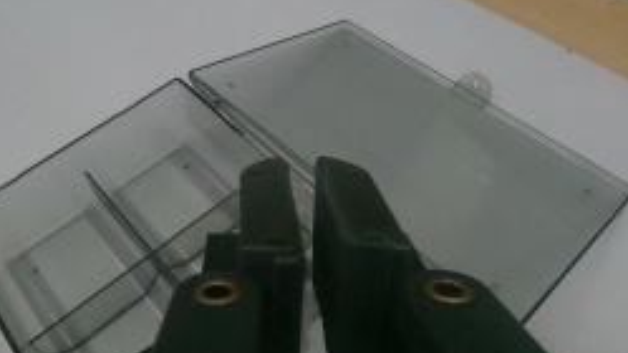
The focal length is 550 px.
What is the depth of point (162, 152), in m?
0.29
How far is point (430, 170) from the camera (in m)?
0.27
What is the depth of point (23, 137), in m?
0.32
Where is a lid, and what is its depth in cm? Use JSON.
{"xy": [503, 200], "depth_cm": 25.8}
